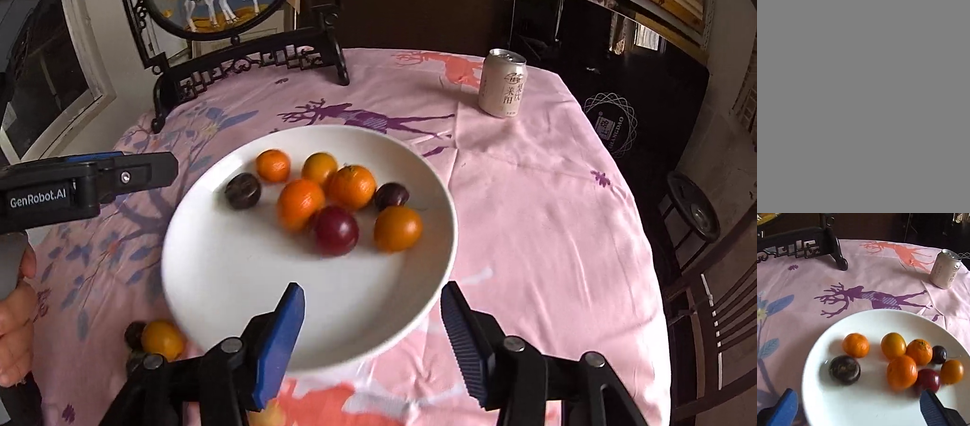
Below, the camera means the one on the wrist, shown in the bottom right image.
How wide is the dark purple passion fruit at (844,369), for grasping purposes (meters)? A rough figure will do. Maybe 0.04m.
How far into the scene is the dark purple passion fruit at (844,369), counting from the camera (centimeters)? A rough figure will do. I'd estimate 23cm.
